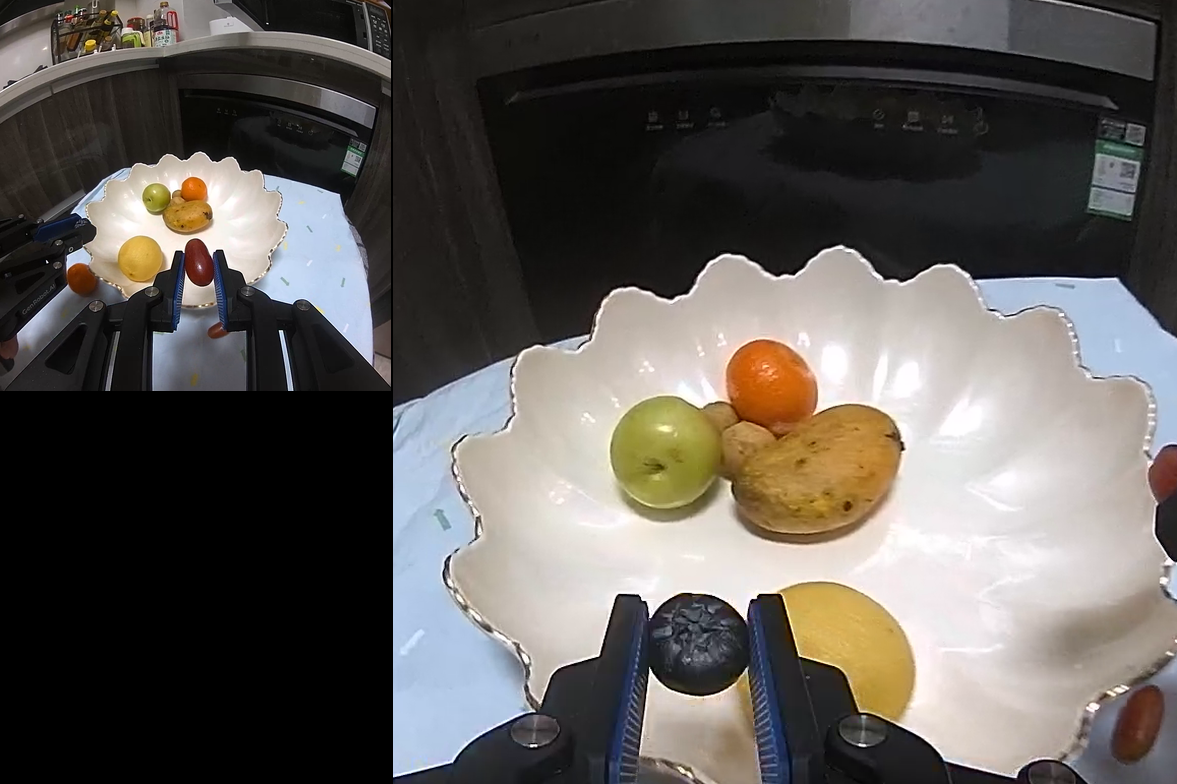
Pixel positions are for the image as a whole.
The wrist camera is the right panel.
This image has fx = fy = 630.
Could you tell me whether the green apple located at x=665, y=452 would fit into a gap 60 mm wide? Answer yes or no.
Yes.
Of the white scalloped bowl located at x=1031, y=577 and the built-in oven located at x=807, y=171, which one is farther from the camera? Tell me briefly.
Farther: the built-in oven
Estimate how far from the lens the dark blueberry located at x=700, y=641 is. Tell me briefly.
About 114 mm.
